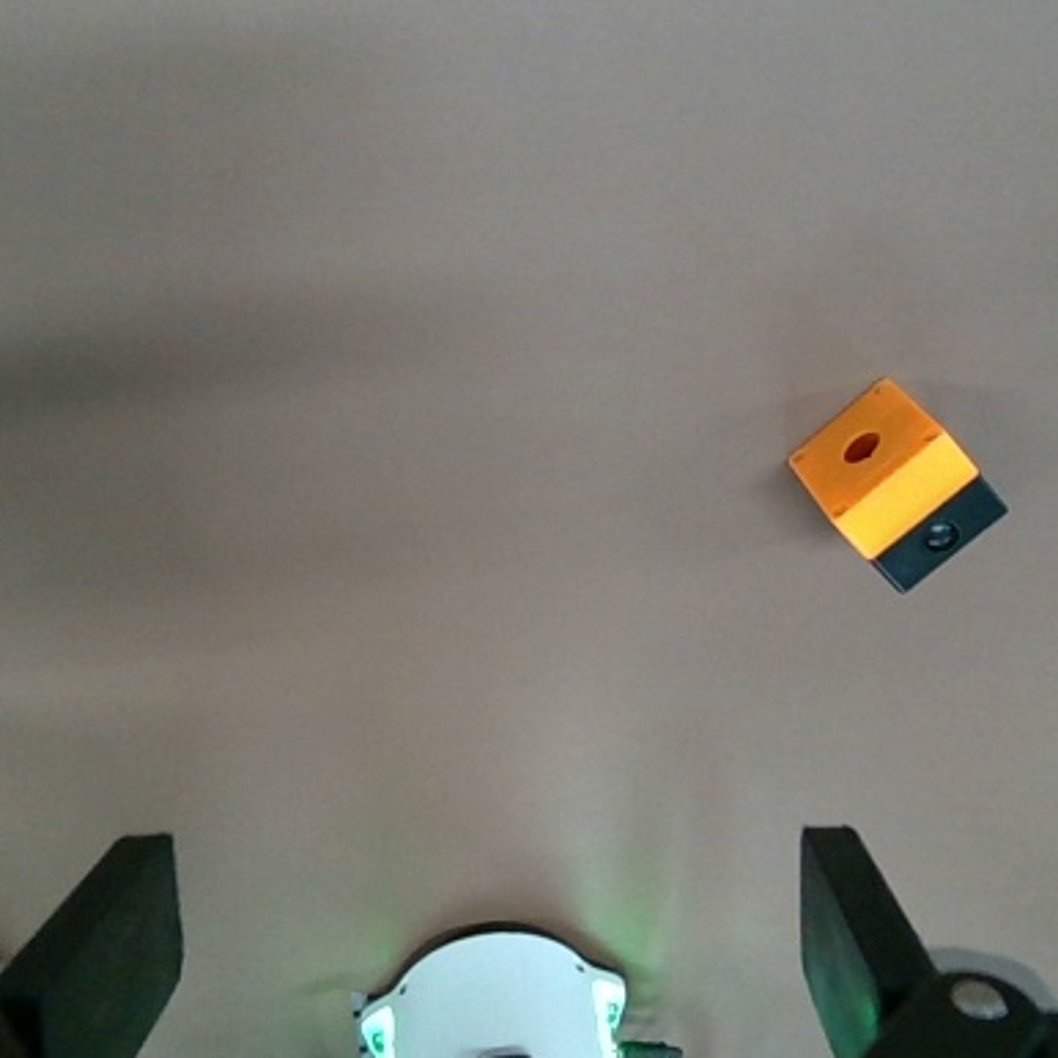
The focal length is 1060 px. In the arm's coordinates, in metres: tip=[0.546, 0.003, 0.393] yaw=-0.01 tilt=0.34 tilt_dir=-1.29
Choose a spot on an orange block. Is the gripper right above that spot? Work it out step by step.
Orange block: pixel (889, 483)
Going straight down, the gripper lands at: (447, 239)
Error right in the image ≈ 0.212 m
Error up in the image ≈ -0.113 m
Image right, in the arm's axes = (cos(yaw), sin(yaw)) = (cos(-0.01), sin(-0.01)) = (1.000, -0.010)
Image up, in the arm's axes = (-sin(yaw), cos(yaw)) = (0.010, 1.000)
Move = error right · image right + error up · image up = 0.212 · (1.000, -0.010) + (-0.113) · (0.010, 1.000) = (0.211, -0.115) m
Target = tip + move = (0.546, 0.003) + (0.211, -0.115) = (0.757, -0.112) m
Distance to move = √(0.211² + (-0.115)²) = 0.240 m
Lined up (within 0.02 m)? 0.240 ≥ 0.02, so no
